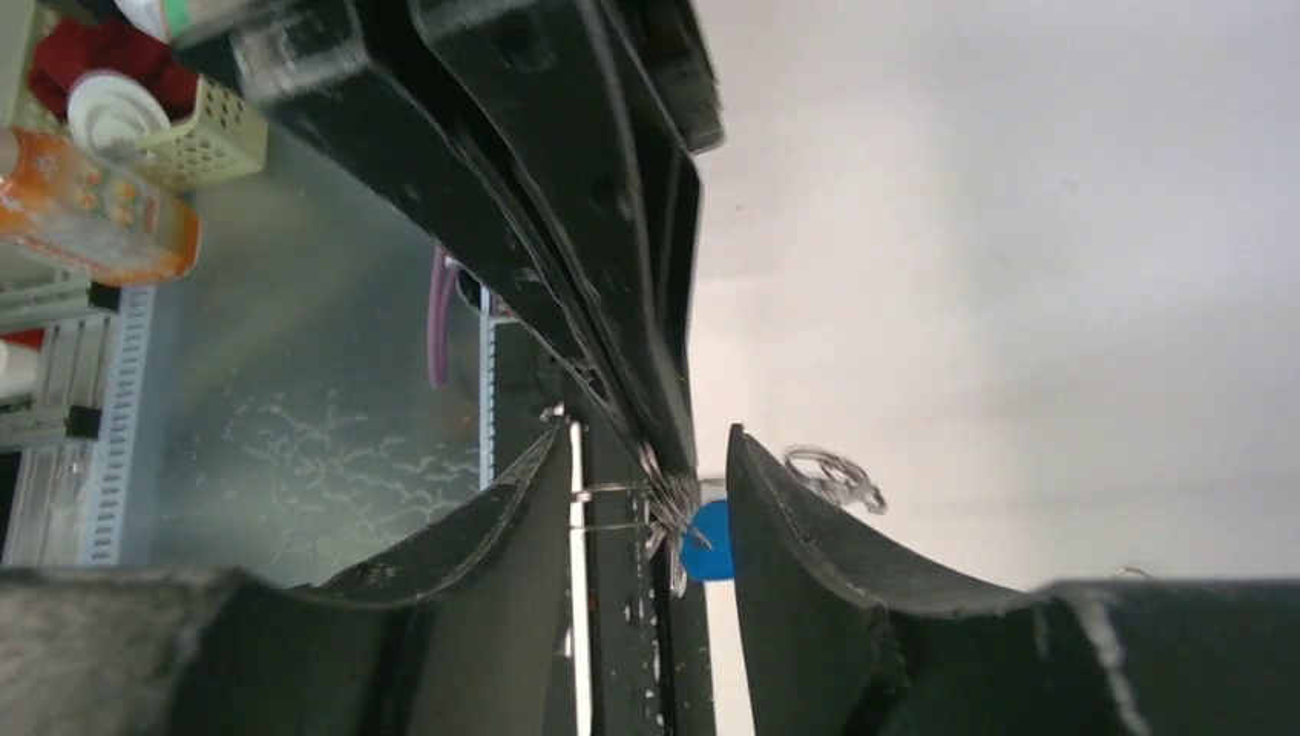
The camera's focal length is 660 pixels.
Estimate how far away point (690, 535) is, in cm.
16.3
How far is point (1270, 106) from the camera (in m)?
0.45
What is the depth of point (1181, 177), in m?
0.45
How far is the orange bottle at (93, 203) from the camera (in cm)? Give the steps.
True size ≈ 9.9 cm
Opposite edges: (65, 269), (112, 162)
Apparent size = √((112 − 65)² + (269 − 162)²) = 117 px
Distance = focal length × true size ÷ apparent size = 660 × 9.9 ÷ 117 = 55.8 cm
